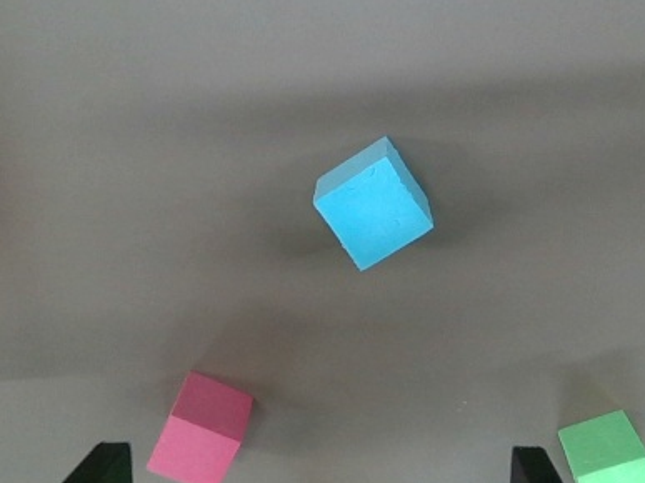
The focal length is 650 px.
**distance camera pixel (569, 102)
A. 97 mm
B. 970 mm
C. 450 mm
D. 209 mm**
C. 450 mm

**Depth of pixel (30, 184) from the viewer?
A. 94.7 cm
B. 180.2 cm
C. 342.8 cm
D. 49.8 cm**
D. 49.8 cm

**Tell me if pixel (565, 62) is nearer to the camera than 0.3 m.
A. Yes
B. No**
B. No

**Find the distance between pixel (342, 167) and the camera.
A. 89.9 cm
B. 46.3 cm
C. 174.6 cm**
B. 46.3 cm

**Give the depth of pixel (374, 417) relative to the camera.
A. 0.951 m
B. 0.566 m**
B. 0.566 m

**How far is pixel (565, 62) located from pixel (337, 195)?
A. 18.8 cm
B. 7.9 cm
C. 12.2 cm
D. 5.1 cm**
A. 18.8 cm

